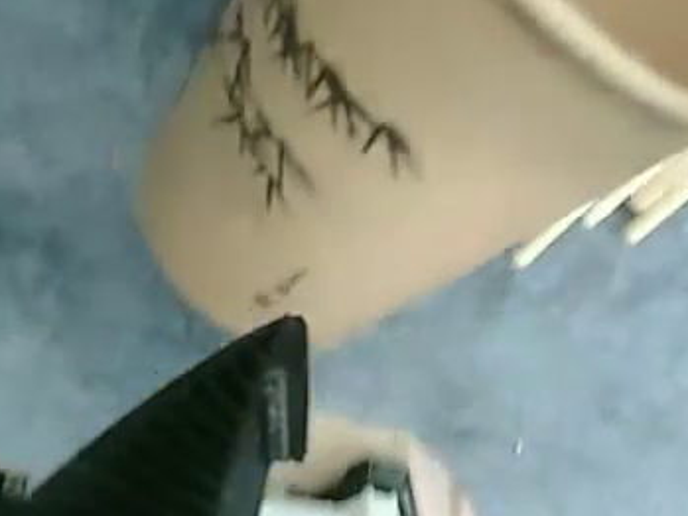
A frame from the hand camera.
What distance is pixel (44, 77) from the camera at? 186 millimetres.
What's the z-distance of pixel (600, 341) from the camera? 231 millimetres.
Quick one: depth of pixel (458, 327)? 227 millimetres.
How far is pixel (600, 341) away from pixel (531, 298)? 24 millimetres.
